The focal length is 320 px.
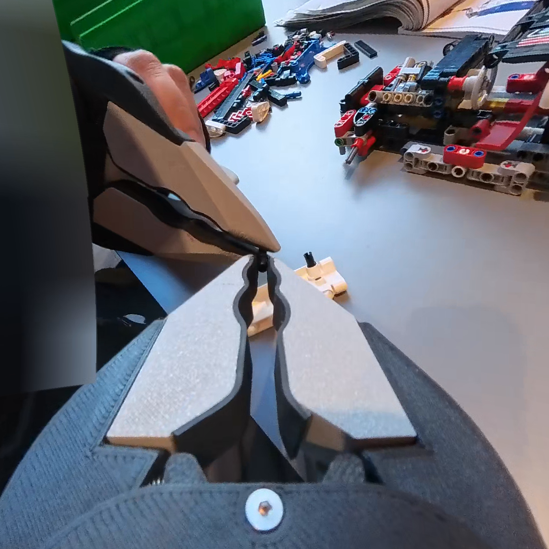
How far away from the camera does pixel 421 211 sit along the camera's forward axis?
0.679 feet

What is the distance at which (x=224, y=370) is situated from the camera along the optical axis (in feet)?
0.254

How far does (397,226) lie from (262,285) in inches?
3.69

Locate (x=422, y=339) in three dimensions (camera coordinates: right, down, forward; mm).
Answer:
(72, 33, 157)

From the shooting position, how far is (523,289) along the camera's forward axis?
0.158 metres

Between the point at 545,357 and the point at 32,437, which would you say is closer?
the point at 545,357

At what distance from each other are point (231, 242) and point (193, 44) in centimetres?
49.3

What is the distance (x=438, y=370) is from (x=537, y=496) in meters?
0.052

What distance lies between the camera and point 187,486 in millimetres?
50

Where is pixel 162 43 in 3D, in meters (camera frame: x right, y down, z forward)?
(-0.167, -0.339, 0.484)

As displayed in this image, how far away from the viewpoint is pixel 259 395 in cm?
16.4

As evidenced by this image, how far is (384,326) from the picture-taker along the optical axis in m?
0.167

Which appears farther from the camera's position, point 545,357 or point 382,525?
point 545,357

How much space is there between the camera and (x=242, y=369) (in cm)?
7.8

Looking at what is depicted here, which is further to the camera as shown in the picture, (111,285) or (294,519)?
(111,285)

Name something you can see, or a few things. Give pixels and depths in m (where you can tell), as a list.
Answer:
- pale grey table [438,281]: 0.174 m
- tiny black pin [261,260]

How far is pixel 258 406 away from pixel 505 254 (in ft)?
0.497

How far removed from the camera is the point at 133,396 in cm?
7.0
